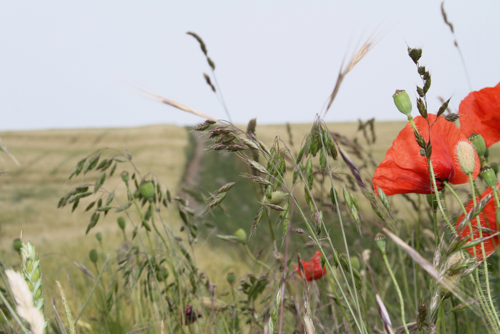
**Now determine: the spot at pixel (394,172) or the spot at pixel (468,105), which is farther from the camera?**
My answer is the spot at pixel (468,105).

**depth from camera for the red poppy flower at (415,164)**
About 28.0 cm.

**How far does the spot at pixel (472,104) lie from the point of view of this shot?**
34.6 cm, roughly.

